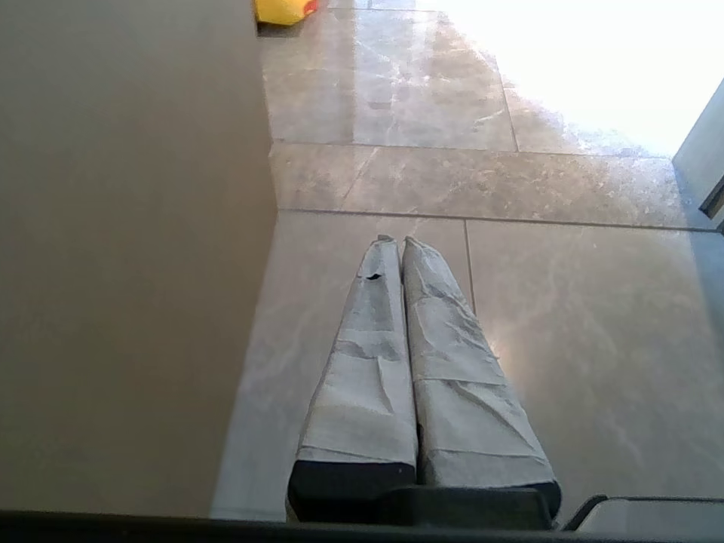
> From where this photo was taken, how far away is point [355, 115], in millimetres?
1324 millimetres
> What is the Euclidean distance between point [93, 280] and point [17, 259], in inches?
3 inches
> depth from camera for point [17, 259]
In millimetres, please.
287 millimetres
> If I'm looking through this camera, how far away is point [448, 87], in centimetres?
142 centimetres
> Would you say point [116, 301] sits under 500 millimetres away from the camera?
yep
